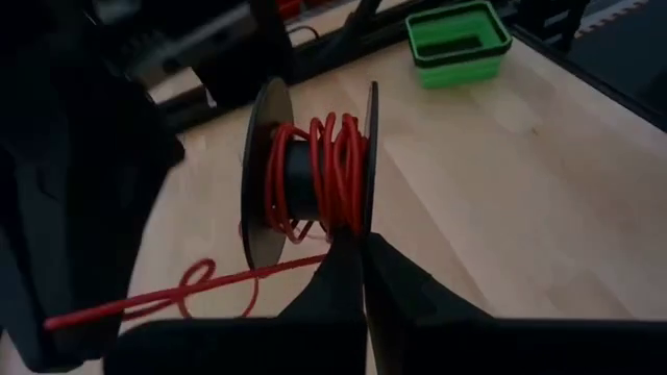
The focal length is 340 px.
300 millimeters: is the bright green tray located at [458, 42] farther than that from the camera?
Yes.
what is distance of the pale wood table located at [500, 198] to the camera
Tell me briefly.
Maybe 331 millimeters.
Given the spot at pixel [621, 200] and the spot at pixel [421, 129], return the one closer to the camera. Answer in a sentence.
The spot at pixel [621, 200] is nearer the lens.
Depth check: is the spot at pixel [630, 63] in front of the spot at pixel [360, 214] from the camera's point of view?
No.
I want to know how far the spot at pixel [551, 153] is from the camera. Tell me briefly.
Somewhere near 348 millimeters.
